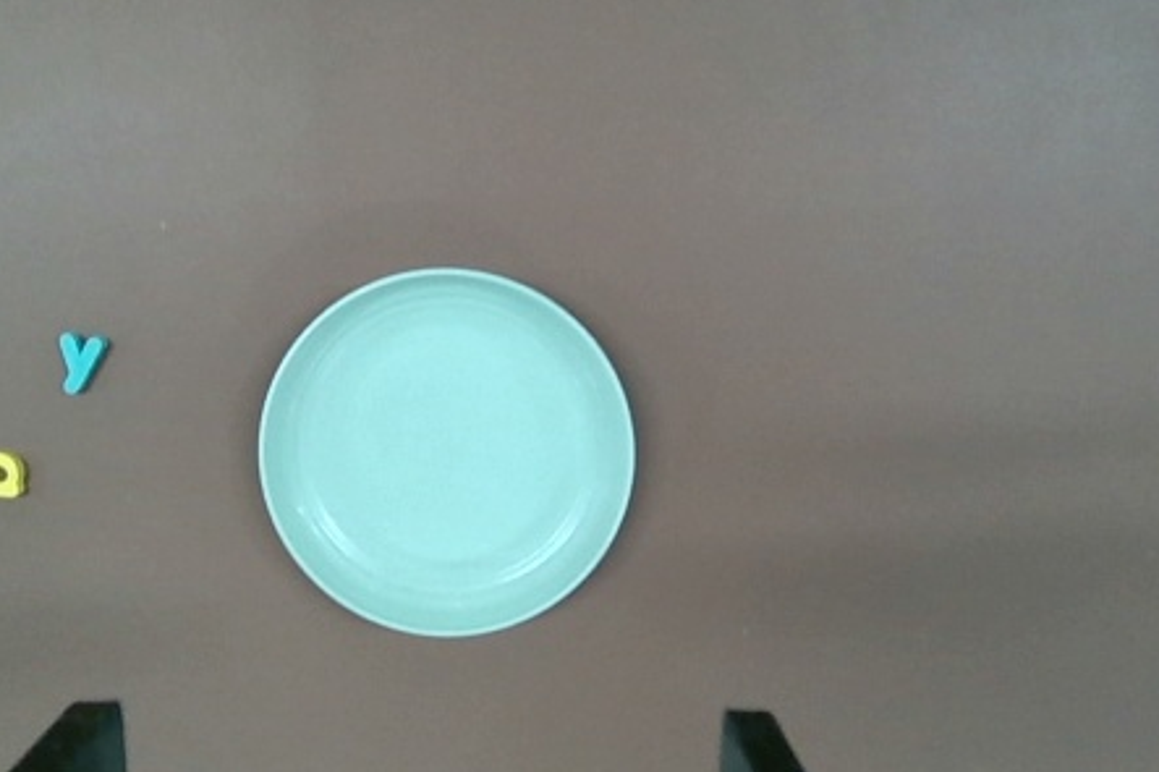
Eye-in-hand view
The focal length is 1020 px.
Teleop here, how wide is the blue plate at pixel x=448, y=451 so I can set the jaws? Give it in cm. 19.8
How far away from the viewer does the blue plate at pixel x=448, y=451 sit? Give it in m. 0.556
